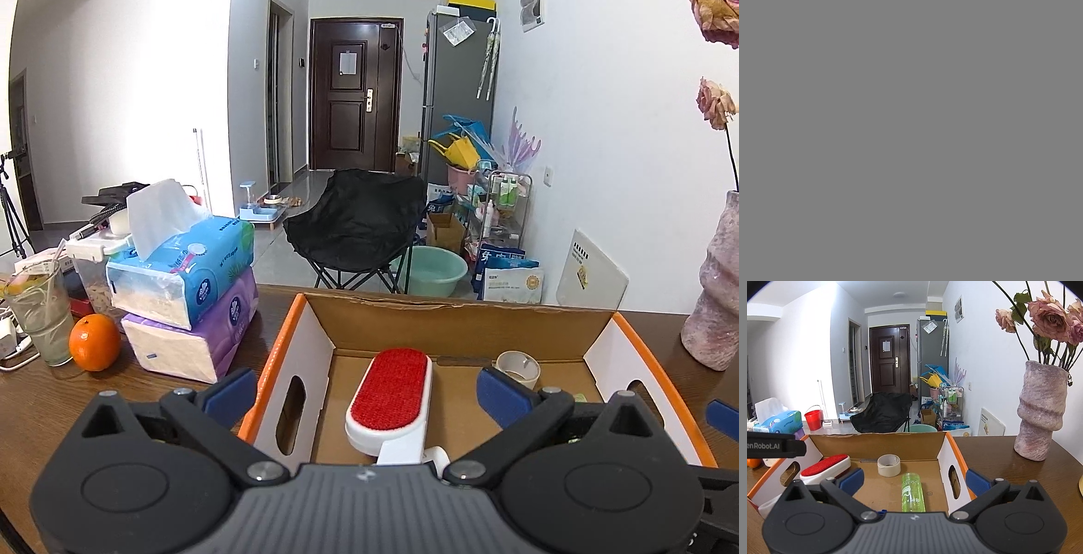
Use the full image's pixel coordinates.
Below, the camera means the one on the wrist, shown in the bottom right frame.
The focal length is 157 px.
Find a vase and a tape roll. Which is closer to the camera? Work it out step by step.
Vase: at (1041, 415), depth ≈ 26.5 cm
Tape roll: at (888, 465), depth ≈ 31.6 cm
Compare the depths: 26.5 < 31.6
Answer: vase
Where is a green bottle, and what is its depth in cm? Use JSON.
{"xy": [912, 492], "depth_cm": 22.0}
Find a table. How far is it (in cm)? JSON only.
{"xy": [999, 459], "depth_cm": 33.7}
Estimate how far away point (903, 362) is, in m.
4.145
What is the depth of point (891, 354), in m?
4.042
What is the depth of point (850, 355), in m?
3.007
